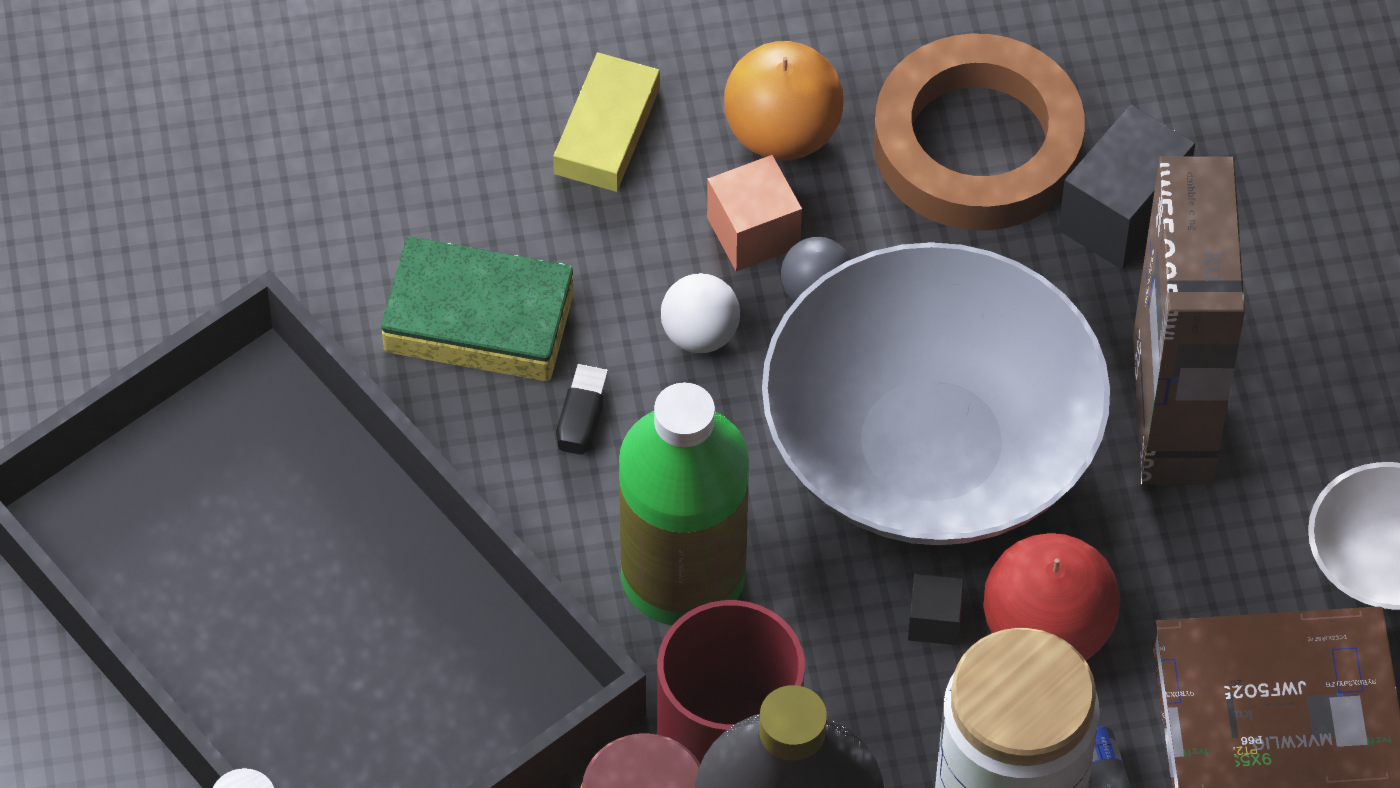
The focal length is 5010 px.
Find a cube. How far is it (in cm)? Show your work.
Pixel: (753, 212)
Endpoints: (737, 168), (771, 257)
Size in the image = sqrt((771 - 737)^2 + (257 - 168)^2) = 95 px
Physical size: about 5.2 cm
Depth = focal length * physical size / size in the image = 5010 * 5.2 / 95 = 274.2 cm
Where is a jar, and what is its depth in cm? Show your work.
Pixel: (1019, 715)
Endpoints: (943, 708), (1098, 708)
Size in the image = 1098 - 943 = 155 px
Physical size: about 7.5 cm
Depth = focal length * physical size / size in the image = 5010 * 7.5 / 155 = 242.4 cm
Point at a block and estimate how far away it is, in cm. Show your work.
Pixel: (1118, 186)
Endpoints: (1084, 245), (1159, 121)
Size in the image = sqrt((1159 - 1084)^2 + (245 - 121)^2) = 145 px
Physical size: about 7.9 cm
Depth = focal length * physical size / size in the image = 5010 * 7.9 / 145 = 273.0 cm
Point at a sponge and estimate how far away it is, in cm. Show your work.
Pixel: (477, 308)
Endpoints: (390, 292), (564, 324)
Size in the image = sqrt((564 - 390)^2 + (324 - 292)^2) = 177 px
Physical size: about 9.6 cm
Depth = focal length * physical size / size in the image = 5010 * 9.6 / 177 = 271.7 cm
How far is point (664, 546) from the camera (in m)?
2.558
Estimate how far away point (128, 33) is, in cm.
282.3
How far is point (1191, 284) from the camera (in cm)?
253.3
